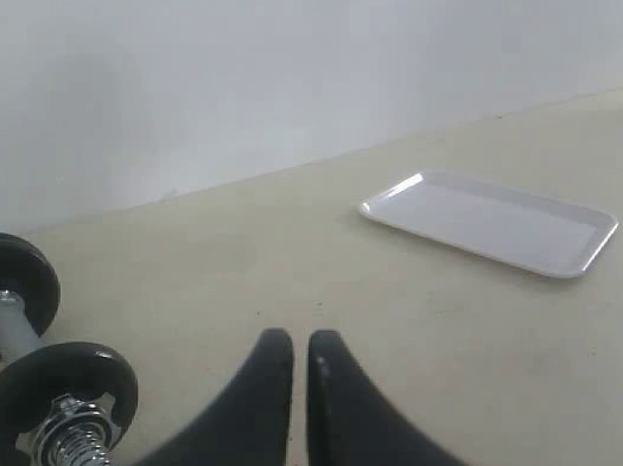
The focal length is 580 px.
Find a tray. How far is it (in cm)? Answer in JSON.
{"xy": [491, 221], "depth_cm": 61.1}
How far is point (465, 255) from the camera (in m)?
0.543
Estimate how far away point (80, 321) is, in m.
0.425
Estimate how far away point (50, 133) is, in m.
0.523
